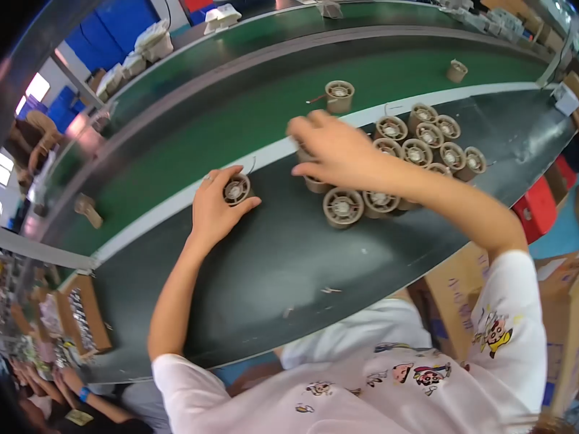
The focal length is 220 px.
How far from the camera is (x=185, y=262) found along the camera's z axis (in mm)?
298

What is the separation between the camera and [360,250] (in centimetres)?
35.0

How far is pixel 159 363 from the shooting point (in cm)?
23.9

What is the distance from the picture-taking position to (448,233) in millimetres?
328

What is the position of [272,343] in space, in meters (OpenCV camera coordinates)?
(-0.032, 0.206, 0.321)

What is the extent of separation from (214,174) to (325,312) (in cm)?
27.6

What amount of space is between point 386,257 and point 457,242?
149 mm

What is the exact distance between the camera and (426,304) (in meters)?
0.520

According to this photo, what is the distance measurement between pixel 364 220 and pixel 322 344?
0.843 ft

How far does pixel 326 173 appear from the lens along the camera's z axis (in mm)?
249

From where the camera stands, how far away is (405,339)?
33.4cm

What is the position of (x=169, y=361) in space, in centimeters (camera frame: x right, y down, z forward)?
(-18.3, 20.8, 24.3)

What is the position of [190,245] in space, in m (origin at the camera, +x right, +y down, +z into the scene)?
(-0.147, 0.041, 0.305)

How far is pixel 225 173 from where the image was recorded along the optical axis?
32.3 cm

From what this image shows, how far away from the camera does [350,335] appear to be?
14.95 inches
